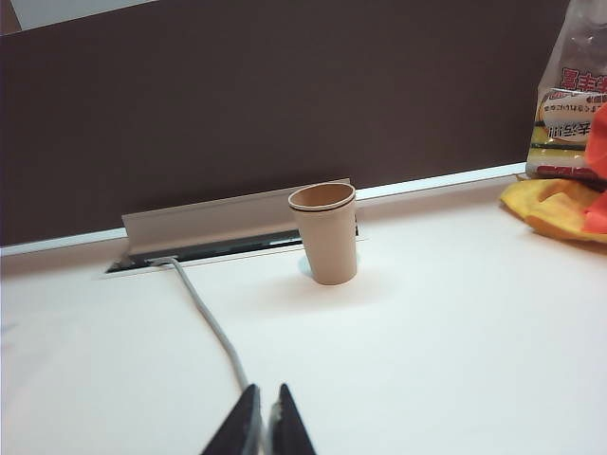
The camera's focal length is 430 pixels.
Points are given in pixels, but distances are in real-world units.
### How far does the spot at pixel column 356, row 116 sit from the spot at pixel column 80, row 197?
About 0.472 m.

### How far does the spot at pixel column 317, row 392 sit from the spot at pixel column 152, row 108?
About 0.501 m.

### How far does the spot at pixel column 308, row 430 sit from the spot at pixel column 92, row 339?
About 0.287 m.

